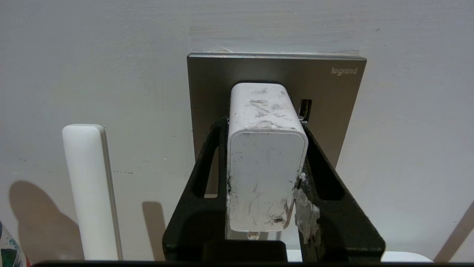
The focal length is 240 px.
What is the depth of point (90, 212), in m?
0.094
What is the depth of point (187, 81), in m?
0.133
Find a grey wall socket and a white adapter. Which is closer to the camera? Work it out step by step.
Grey wall socket: at (333, 96), depth ≈ 12.8 cm
White adapter: at (266, 163), depth ≈ 9.3 cm
Comparison: 9.3 < 12.8
Answer: white adapter
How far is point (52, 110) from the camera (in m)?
0.140
